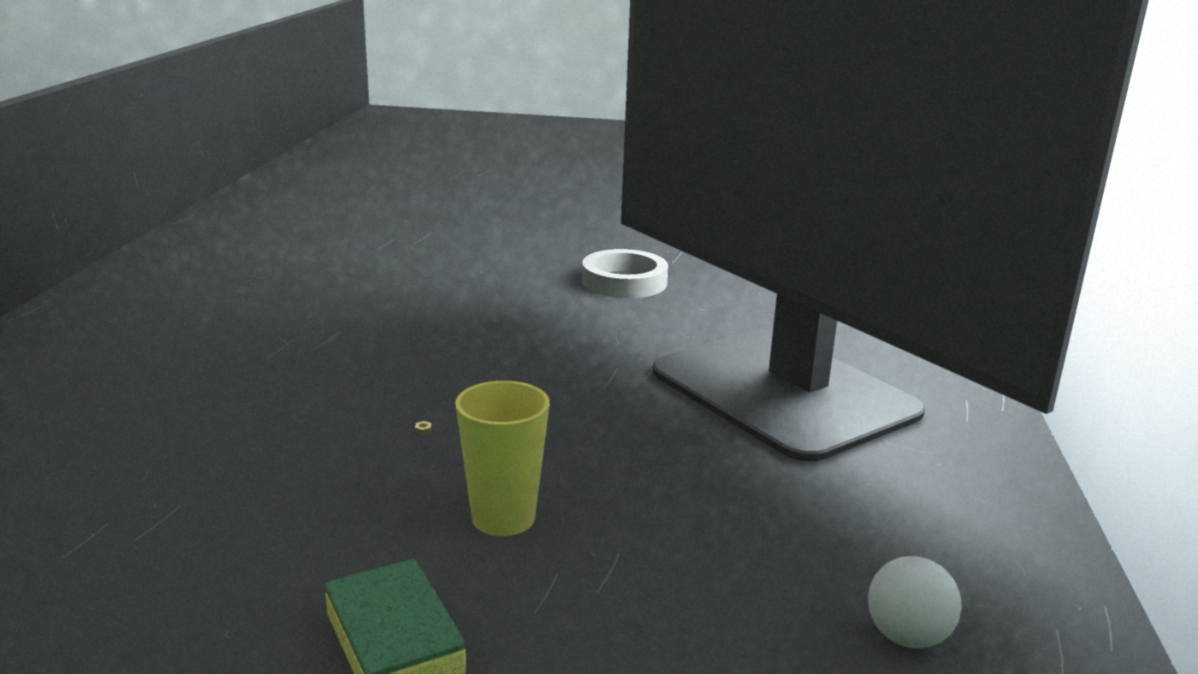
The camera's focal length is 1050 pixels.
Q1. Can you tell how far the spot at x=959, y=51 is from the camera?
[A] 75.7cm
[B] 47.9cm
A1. [A]

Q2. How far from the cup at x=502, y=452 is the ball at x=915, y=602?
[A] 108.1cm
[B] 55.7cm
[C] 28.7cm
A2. [C]

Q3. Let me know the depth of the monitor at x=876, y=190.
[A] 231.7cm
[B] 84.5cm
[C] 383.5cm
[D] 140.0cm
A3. [B]

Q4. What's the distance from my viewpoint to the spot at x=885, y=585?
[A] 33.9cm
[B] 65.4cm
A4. [B]

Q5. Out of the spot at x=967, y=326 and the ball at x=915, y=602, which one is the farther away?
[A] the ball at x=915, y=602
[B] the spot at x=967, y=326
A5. [B]

